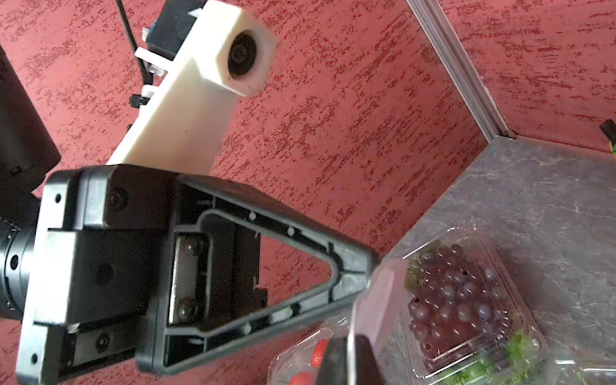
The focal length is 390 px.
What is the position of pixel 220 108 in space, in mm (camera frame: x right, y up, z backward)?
(-42, 39, -188)

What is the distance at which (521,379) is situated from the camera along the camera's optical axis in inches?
17.17

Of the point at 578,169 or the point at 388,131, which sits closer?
the point at 578,169

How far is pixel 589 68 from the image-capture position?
486mm

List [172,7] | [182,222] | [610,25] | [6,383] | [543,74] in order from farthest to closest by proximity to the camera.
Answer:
[6,383]
[543,74]
[610,25]
[172,7]
[182,222]

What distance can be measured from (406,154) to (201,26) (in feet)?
2.048

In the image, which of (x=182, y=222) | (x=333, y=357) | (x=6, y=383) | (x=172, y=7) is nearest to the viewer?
(x=333, y=357)

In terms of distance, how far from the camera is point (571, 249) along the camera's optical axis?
50.0 cm

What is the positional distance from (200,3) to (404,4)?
1.952 ft

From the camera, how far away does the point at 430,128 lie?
0.744m

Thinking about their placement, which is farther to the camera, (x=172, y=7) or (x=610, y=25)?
(x=610, y=25)

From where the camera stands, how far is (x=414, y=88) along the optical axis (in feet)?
2.335

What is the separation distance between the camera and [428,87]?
2.365 feet

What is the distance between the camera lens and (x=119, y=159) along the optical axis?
17.1 centimetres

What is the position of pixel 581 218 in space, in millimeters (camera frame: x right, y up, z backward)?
(382, -33, -518)

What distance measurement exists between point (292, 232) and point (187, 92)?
0.079 metres

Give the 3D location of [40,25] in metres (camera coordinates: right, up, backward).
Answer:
(-0.358, 0.212, -0.532)

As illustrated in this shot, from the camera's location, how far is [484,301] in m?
0.459

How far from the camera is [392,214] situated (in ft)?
2.519

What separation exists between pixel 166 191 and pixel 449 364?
387 mm

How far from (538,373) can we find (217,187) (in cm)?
45.7

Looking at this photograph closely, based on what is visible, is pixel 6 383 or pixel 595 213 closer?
pixel 595 213

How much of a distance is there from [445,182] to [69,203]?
748 millimetres
